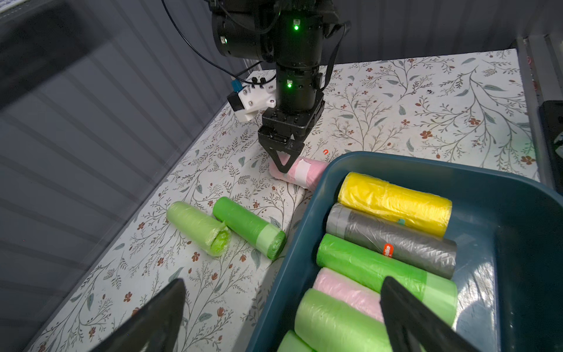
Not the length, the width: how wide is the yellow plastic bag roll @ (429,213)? The yellow plastic bag roll @ (429,213): about 4.6 centimetres.
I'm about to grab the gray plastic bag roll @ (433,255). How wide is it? My estimate is 4.1 centimetres.
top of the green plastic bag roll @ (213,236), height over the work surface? Its top is 4.8 centimetres up.
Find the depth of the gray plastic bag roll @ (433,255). 22.2 centimetres or so.
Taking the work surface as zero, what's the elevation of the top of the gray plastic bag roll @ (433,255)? Its top is 4.5 centimetres up.
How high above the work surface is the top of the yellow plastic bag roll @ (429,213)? Its top is 5.1 centimetres up.
